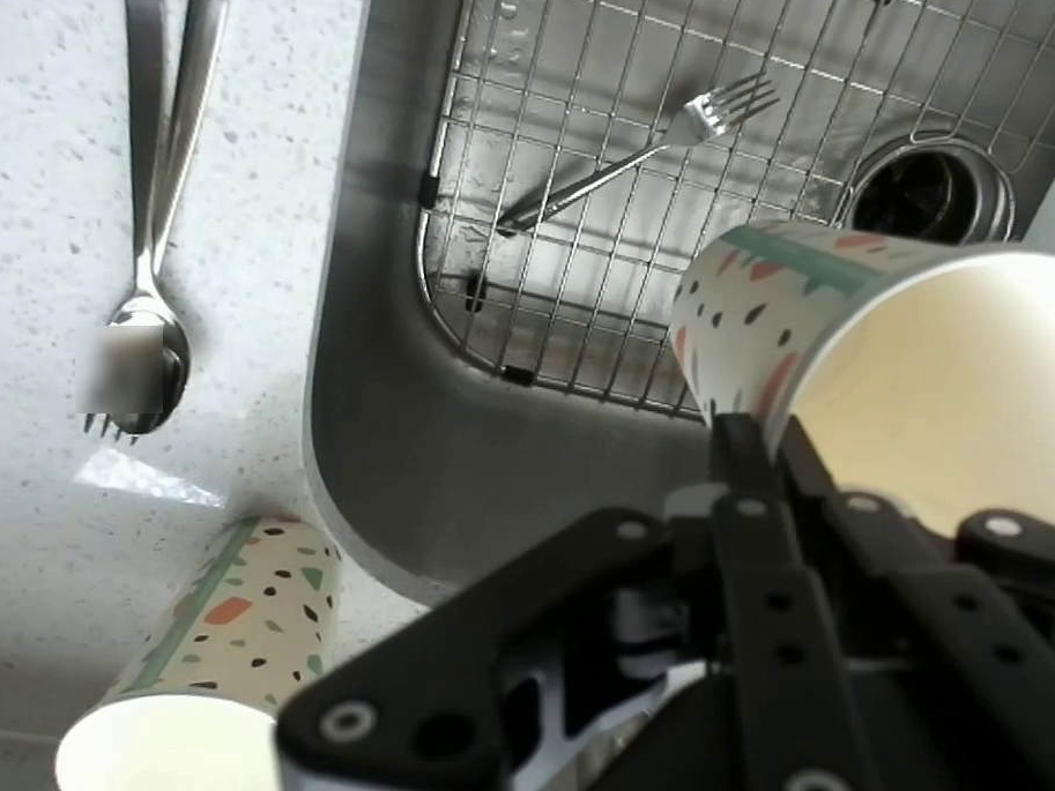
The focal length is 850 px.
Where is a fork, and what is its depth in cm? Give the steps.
Position in the image: (734, 102)
Edges: (497, 221), (771, 84)
Apparent span = sqrt((771 - 497)^2 + (221 - 84)^2) = 306 px
Real span ≈ 19.2 cm
Depth = focal length * real span / apparent span = 850 * 19.2 / 306 = 53.3 cm
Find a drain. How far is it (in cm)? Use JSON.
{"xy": [934, 192], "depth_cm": 59.7}
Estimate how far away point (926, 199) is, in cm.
60.2
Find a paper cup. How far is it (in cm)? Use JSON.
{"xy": [965, 362], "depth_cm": 20.4}
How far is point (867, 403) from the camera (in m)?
0.226
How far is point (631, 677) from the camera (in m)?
0.123
